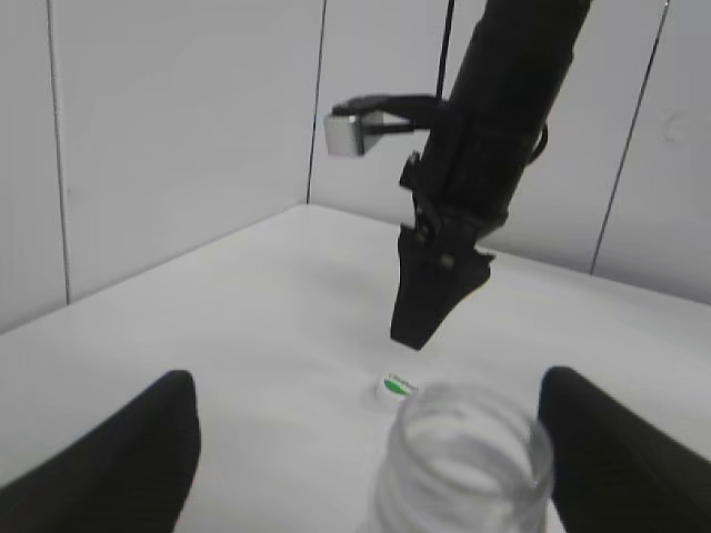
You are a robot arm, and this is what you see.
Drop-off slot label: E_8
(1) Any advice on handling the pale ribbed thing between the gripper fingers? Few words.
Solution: Grip gently around its sides.
(2) what is distance between the point near [466, 460] and the point at [493, 349]
Solution: about 14.5 cm
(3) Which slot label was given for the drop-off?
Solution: E_8
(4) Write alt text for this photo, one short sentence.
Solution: A black robot arm reaches down over a white surface, seen from between two dark gripper fingers.
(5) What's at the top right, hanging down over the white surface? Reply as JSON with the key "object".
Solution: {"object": "black robot arm"}
(6) Tell me the distance between the camera and the point near [466, 460].
Solution: about 32.3 cm
